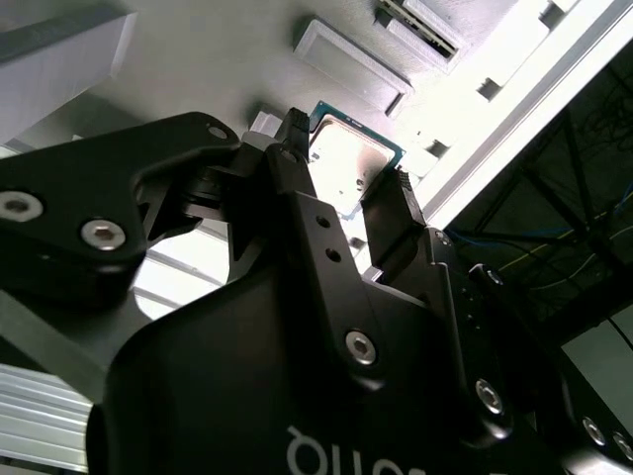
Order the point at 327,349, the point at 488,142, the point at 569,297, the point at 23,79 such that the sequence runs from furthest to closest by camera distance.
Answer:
1. the point at 569,297
2. the point at 488,142
3. the point at 23,79
4. the point at 327,349

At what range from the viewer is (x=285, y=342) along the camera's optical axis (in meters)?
0.071

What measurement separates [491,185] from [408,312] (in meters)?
1.203

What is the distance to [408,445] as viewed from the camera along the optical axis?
6.5 centimetres

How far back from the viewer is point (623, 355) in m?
1.045

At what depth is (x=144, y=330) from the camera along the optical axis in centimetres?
6.2

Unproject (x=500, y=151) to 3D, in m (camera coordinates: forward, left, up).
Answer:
(0.223, -0.107, 0.048)

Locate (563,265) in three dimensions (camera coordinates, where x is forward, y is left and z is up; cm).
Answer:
(139.4, -89.3, -10.6)

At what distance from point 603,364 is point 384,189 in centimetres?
126.7

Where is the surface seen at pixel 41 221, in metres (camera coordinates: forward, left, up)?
(0.061, 0.043, 0.002)

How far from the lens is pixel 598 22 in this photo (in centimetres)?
18.4

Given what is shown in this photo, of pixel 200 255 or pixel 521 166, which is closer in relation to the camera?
pixel 200 255

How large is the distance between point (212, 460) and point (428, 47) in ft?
0.545

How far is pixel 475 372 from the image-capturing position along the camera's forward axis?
7.7 centimetres

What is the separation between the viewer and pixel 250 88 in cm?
19.4

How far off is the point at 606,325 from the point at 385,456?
50.84 inches

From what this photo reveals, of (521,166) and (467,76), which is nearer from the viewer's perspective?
(467,76)

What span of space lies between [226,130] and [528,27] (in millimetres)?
162

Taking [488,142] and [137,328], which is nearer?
[137,328]

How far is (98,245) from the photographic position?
6.3cm

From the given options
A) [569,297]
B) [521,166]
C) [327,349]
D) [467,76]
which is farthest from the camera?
[569,297]

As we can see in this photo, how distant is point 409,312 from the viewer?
3.67 inches

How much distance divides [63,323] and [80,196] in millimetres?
22
